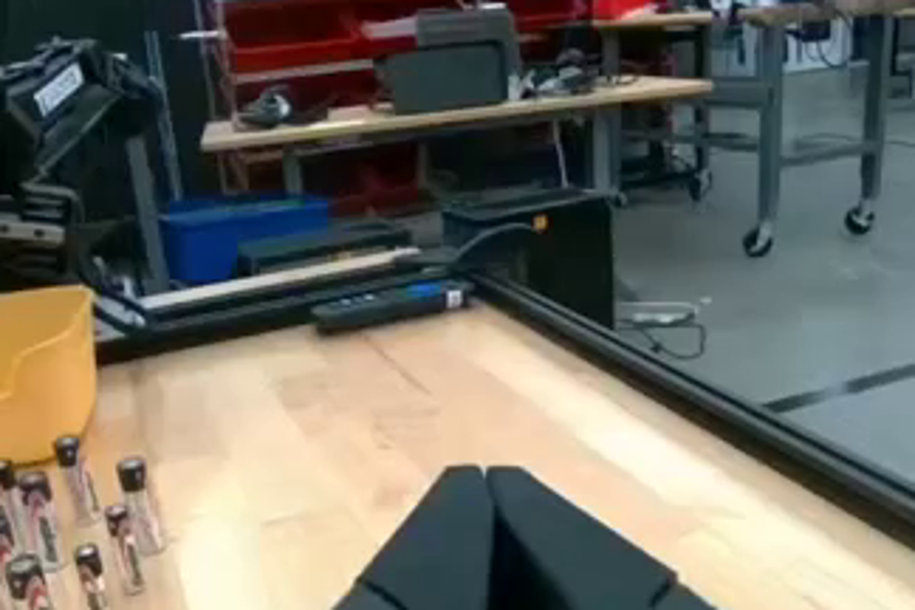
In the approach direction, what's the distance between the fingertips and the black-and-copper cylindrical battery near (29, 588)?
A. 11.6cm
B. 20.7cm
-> B. 20.7cm
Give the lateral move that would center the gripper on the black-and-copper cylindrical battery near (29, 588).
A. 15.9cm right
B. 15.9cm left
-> B. 15.9cm left
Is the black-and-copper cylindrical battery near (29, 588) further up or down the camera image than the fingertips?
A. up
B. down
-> B. down
